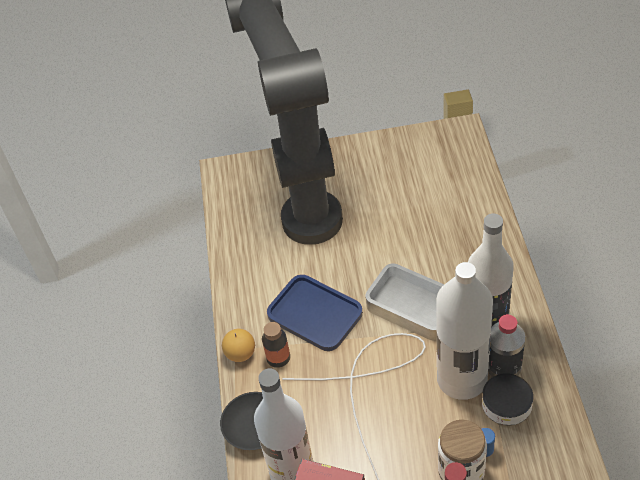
Input: Give the 3D distance separating the point at [287, 58] and the bottle seen at [463, 334]. (in m)
Output: 0.53 m
Input: What is the distance between the camera and the point at [238, 273] in m?
Output: 1.94 m
Input: Work out how far the bottle seen at [463, 334] is from the camera's viewpoint. (in m)
Output: 1.56 m
Input: How far into the scene is the point at [373, 97], counting from the camera in m?
Output: 3.56 m
Input: How far is the point at [283, 44] to the point at [523, 205] in m?
Output: 1.64 m
